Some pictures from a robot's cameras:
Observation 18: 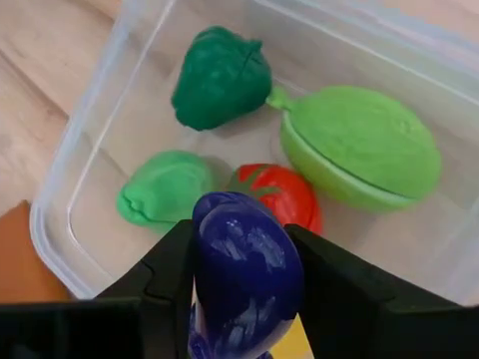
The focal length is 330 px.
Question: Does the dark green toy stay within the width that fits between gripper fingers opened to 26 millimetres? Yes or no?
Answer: no

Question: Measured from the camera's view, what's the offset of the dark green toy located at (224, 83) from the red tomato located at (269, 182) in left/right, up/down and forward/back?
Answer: left: 19 millimetres, up: 47 millimetres, forward: 9 millimetres

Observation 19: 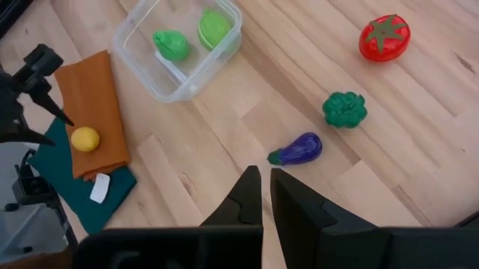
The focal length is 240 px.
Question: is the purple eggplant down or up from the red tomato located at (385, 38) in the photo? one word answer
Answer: down

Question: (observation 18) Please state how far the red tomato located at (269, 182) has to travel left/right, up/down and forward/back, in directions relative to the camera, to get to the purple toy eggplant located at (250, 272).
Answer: left: 17 millimetres, down: 23 millimetres, back: 62 millimetres

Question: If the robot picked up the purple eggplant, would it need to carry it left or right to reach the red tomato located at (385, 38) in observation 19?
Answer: right

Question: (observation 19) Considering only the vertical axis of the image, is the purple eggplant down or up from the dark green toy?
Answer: down

